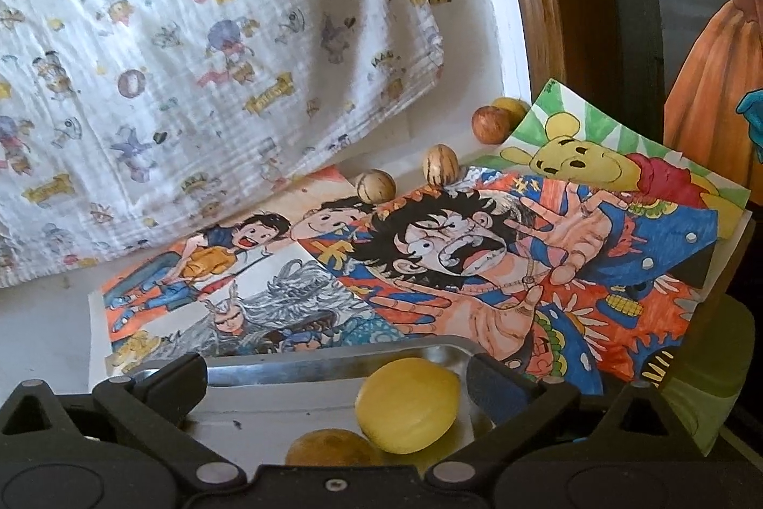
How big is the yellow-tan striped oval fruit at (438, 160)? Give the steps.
Real span ≈ 5.3 cm
Endpoints: (434, 146), (446, 185)
Span in the image = √((446 − 434)² + (185 − 146)²) = 41 px
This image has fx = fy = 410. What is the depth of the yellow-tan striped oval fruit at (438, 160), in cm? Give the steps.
Depth = focal length × real span ÷ span in the image = 410 × 5.3 ÷ 41 = 53.0 cm
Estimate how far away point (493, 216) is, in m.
0.430
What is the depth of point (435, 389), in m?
0.212
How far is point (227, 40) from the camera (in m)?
0.421
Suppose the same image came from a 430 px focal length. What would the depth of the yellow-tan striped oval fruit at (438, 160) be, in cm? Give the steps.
Depth = focal length × real span ÷ span in the image = 430 × 5.3 ÷ 41 = 55.6 cm
